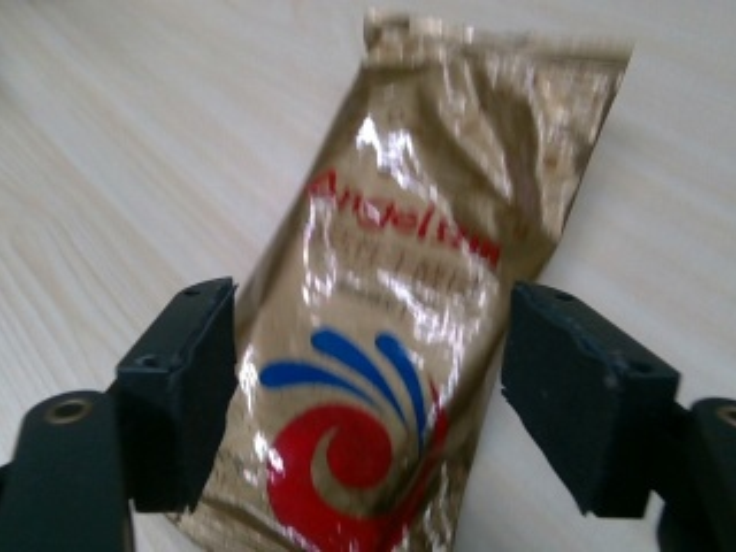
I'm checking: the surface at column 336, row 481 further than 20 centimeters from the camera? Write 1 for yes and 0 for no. 0
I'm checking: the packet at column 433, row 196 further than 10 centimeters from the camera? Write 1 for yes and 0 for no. 1
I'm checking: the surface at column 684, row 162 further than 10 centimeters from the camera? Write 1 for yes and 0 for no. 1
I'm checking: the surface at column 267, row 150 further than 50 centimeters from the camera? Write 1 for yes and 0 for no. 0
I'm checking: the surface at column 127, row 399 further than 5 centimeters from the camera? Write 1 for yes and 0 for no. 1
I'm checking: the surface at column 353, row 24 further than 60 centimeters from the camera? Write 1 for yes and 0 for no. 0
